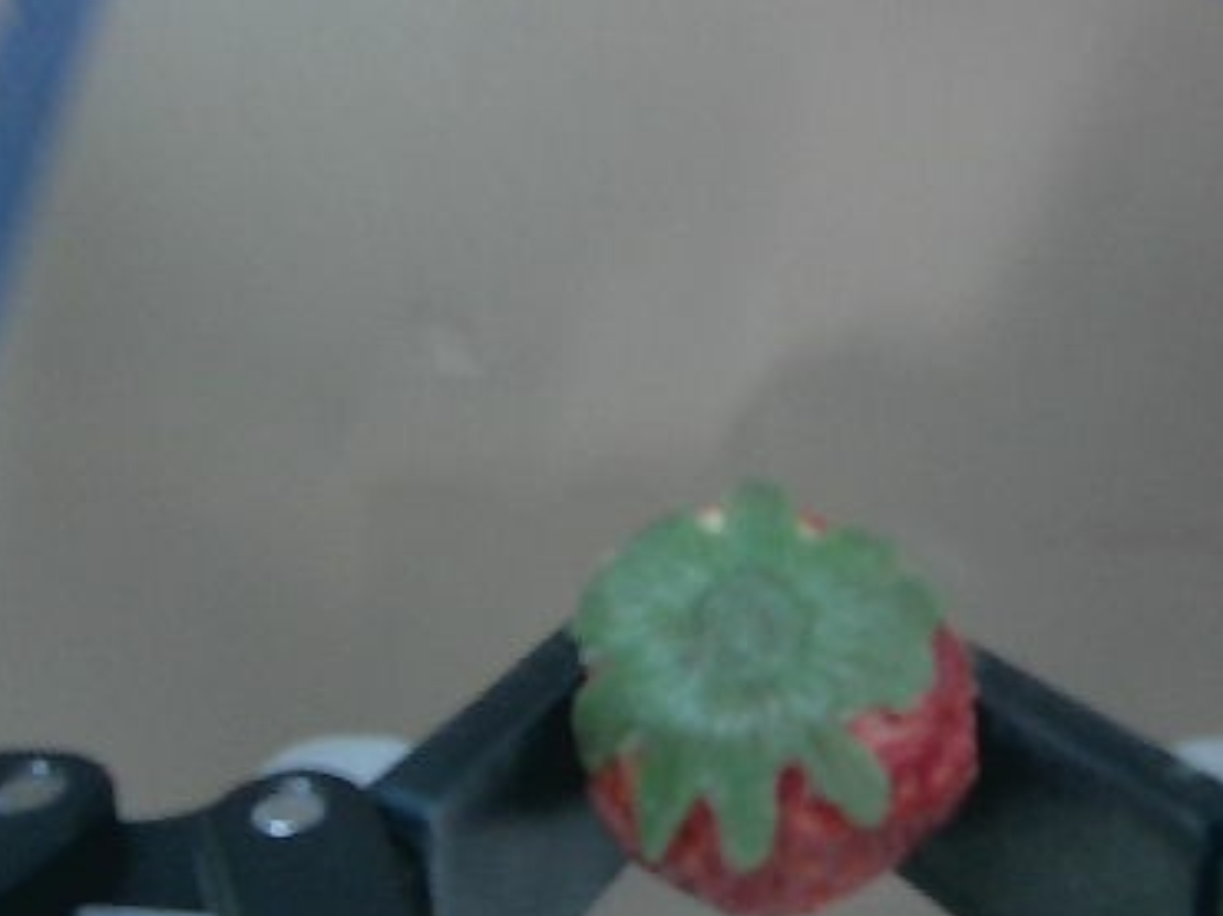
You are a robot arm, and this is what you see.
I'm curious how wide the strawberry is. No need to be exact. About 3 cm
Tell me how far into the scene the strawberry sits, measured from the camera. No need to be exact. About 12 cm
